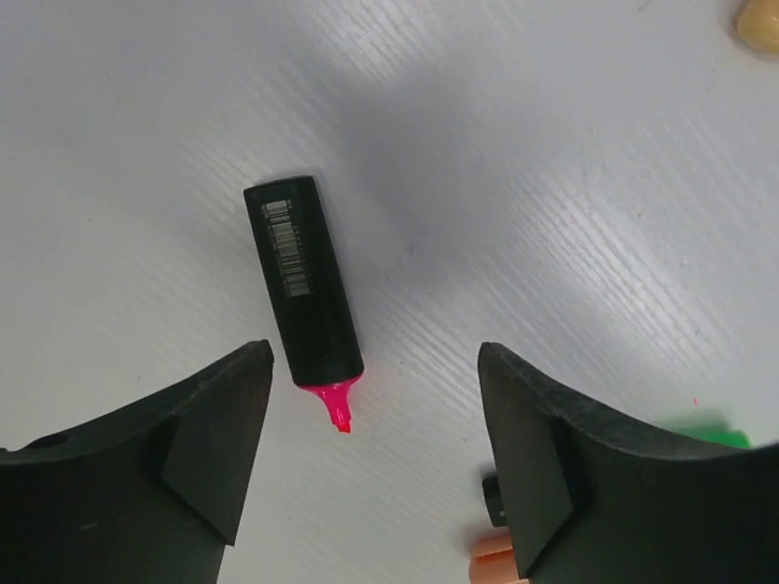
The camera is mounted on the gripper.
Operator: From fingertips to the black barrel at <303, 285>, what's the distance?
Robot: 3.4 cm
